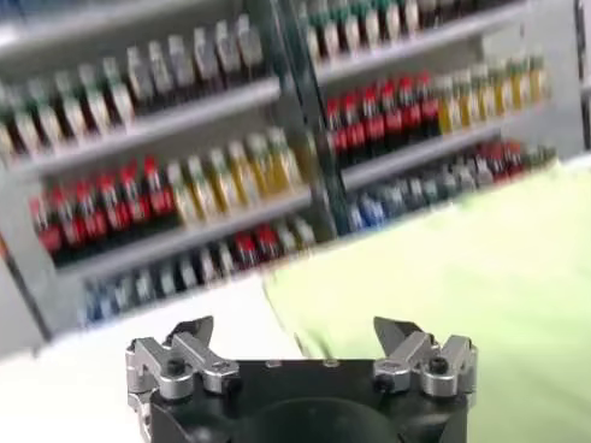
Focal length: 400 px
**What's the z-distance of the spot at (187, 173) from the camera? No need to be exact.**
128 cm

**In three-dimensional space, how far apart are the spot at (489, 318) and the spot at (324, 178)? No need to be exact.**
90 cm

**Which would the camera see as farther away: the spot at (124, 136) or the spot at (467, 306)?**
The spot at (124, 136)

**Depth reading at the spot at (47, 308)? No need to be exact.**
119 cm

**Guess how far the spot at (585, 201) is from the lens. No need to be exact.**
56 cm

**checking depth order, the spot at (489, 318) or the spot at (324, 178) nearer the camera?**
The spot at (489, 318)

